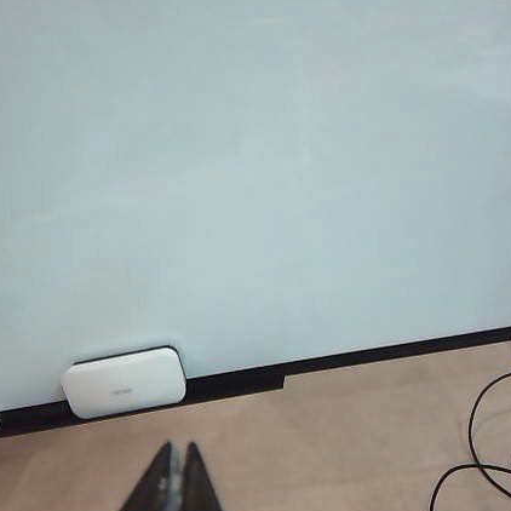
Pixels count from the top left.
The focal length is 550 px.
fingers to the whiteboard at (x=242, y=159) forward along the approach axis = 0.42 m.
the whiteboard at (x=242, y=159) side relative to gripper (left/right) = Right.
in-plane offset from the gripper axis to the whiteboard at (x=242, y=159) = 0.01 m right, 0.13 m down.
